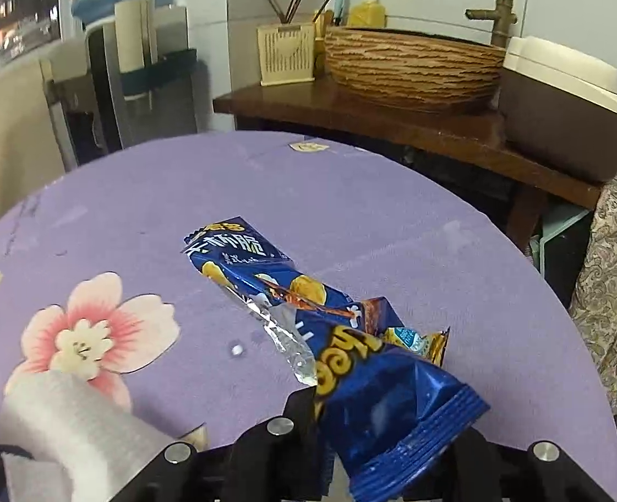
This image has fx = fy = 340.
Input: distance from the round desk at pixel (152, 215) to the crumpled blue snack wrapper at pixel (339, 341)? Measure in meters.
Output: 0.296m
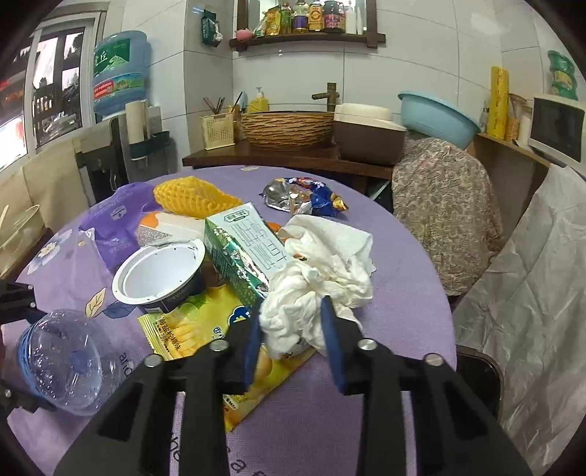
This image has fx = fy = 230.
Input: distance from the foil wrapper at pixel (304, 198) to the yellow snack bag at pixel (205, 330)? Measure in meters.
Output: 0.208m
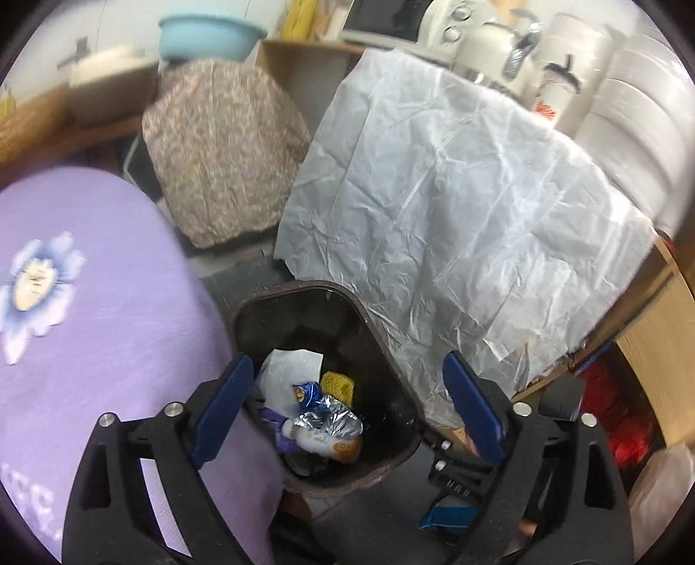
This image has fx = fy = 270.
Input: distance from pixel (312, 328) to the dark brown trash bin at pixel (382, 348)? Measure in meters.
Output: 0.154m
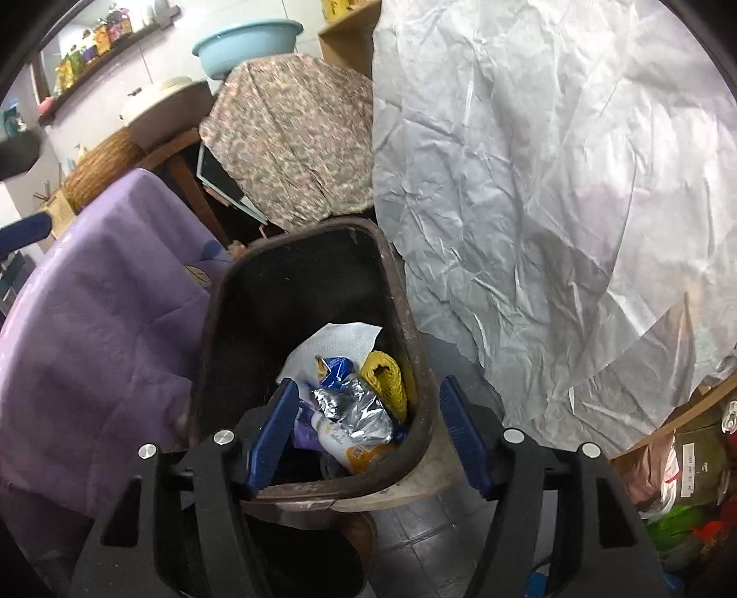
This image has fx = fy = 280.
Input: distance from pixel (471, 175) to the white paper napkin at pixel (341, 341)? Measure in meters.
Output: 0.331m
